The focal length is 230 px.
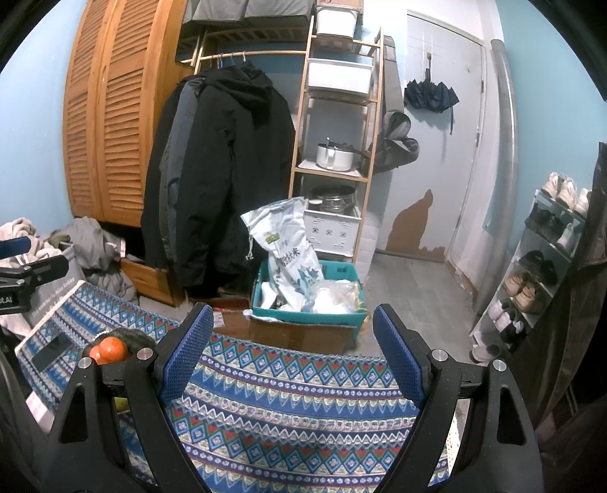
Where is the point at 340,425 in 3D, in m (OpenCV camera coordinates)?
(0.093, 0.356, 0.354)

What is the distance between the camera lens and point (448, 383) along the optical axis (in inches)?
2.18

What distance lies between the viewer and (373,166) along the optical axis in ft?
2.821

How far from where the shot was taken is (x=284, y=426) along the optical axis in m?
0.349

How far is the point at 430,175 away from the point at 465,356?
121.6 centimetres

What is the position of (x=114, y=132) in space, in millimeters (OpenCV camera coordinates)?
(-726, -455, 656)

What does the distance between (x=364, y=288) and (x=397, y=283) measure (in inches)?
10.34

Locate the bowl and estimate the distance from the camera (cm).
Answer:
(130, 337), 44.8 cm

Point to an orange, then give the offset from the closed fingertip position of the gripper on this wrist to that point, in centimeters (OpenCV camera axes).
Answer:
(112, 349), offset (-35.4, 16.6, 19.2)

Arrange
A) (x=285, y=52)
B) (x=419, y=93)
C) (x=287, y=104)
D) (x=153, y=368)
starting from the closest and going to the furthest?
(x=153, y=368) < (x=285, y=52) < (x=287, y=104) < (x=419, y=93)

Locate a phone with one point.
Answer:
(51,351)

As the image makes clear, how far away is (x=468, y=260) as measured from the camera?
143.5 centimetres

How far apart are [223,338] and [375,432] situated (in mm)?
397

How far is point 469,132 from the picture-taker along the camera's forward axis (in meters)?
1.207

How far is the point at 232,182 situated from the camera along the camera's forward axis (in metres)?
0.687

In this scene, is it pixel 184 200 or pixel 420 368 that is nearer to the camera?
pixel 420 368

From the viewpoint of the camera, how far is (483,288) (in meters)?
1.109

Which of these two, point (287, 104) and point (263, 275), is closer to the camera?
point (263, 275)

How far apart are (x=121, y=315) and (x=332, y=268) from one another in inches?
29.07

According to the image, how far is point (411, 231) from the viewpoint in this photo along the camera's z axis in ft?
5.392
